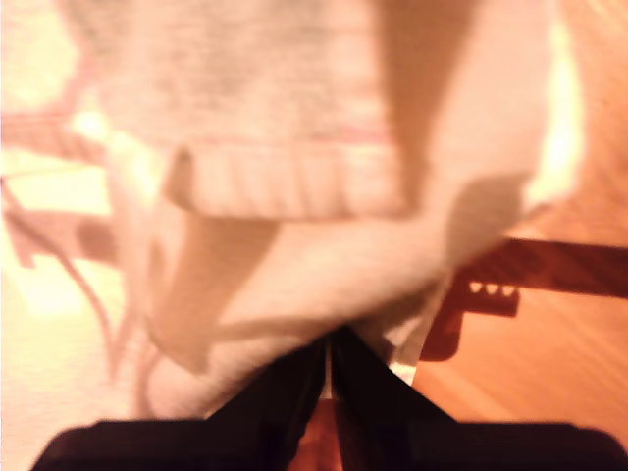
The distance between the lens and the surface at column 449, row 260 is 12.1 centimeters.
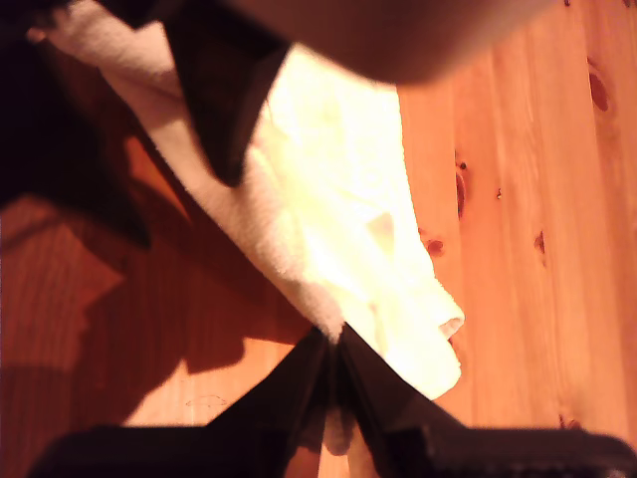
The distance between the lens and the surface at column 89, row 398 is 19.6 centimeters.
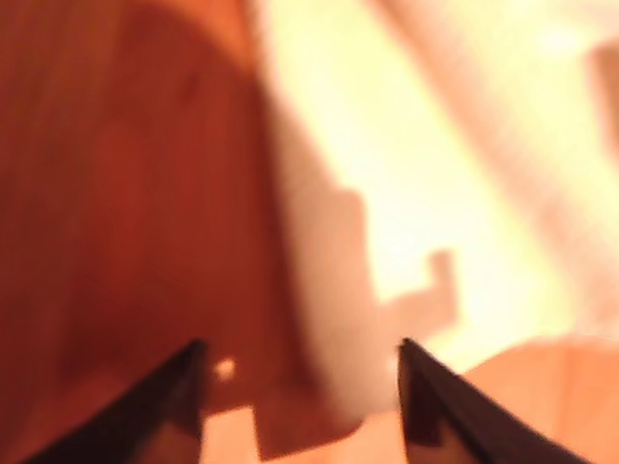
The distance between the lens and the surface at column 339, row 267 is 17.5 centimeters.
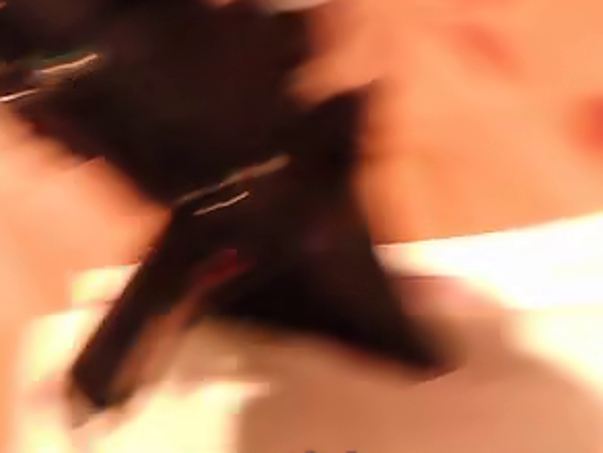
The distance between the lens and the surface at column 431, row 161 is 34.2 centimeters.
